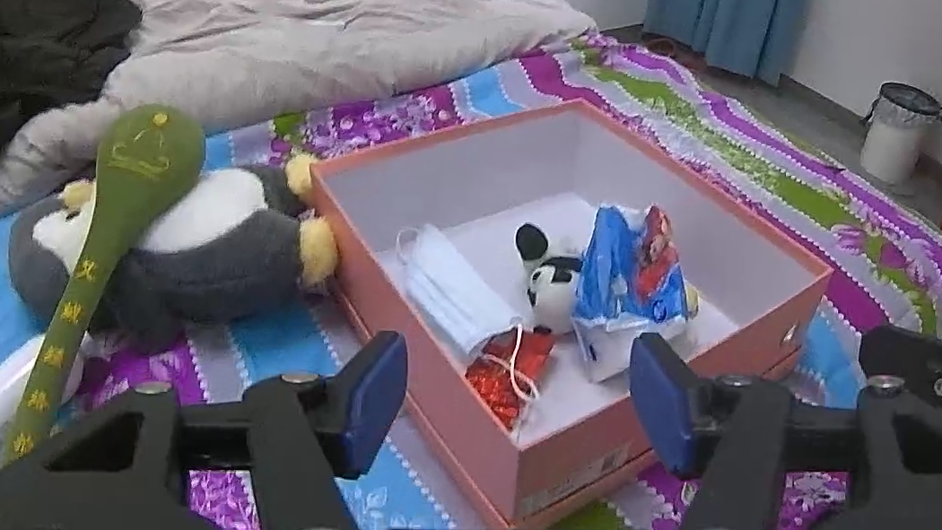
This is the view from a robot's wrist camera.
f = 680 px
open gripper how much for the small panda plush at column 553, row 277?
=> 46 mm.
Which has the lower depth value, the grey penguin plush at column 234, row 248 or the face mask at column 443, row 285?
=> The grey penguin plush.
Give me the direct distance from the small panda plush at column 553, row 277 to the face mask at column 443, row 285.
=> 96 mm.
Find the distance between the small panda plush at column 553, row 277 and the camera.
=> 572 mm.
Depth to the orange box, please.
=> 744 mm.
